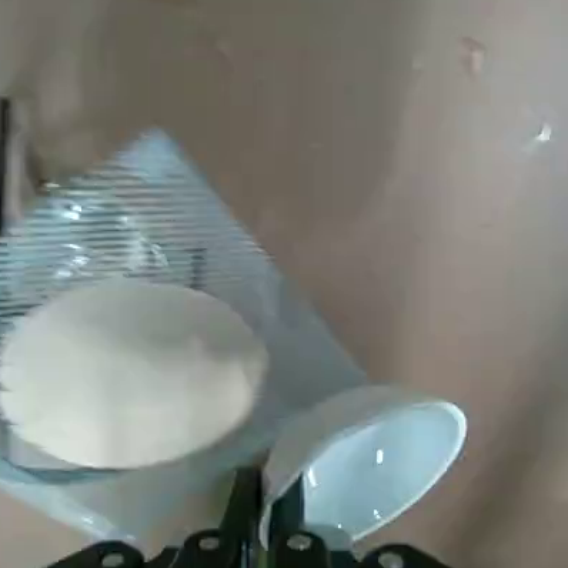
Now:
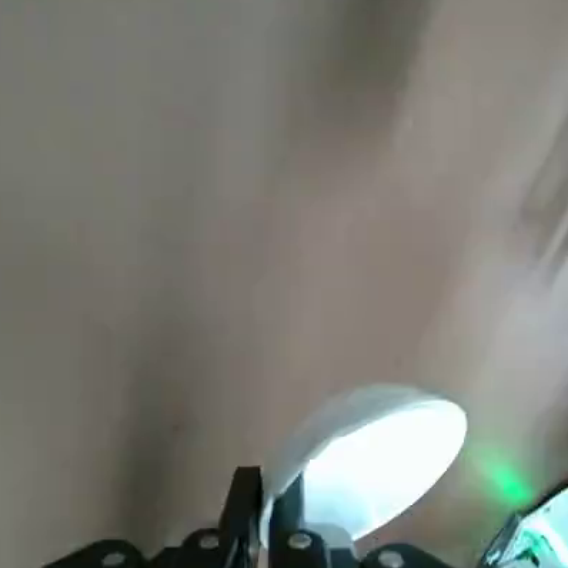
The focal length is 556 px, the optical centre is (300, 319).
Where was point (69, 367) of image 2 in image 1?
[523, 350]
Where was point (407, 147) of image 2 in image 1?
out of view
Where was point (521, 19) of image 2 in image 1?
out of view
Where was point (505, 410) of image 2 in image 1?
out of view
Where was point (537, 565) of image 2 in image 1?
out of view
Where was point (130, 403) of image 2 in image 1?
[550, 379]
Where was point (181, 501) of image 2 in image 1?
[545, 466]
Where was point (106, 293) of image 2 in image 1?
out of view
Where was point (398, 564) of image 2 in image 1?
on the gripper
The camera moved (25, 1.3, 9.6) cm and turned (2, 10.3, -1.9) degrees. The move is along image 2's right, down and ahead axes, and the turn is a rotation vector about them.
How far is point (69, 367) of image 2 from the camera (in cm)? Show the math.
In image 1: (523, 350)
Lens distortion: small
Without the rotation = (523, 350) rotated by (-2, -10.3, 1.9) degrees = (413, 373)
Shift in x = 413 - 69 = 344 px
Pixels from centre = 413 - 300 = 113 px
Depth = (focal length * move right - pixels from centre * move ahead) / shift = (556 * 25 - 113 * 9.6) / 344 = (13900 - 1084.8) / 344 = 12815.2 / 344 = 37.3 cm
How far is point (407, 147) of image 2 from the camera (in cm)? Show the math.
In image 1: out of view, so can't triangulate
Depth: about 37.4 cm
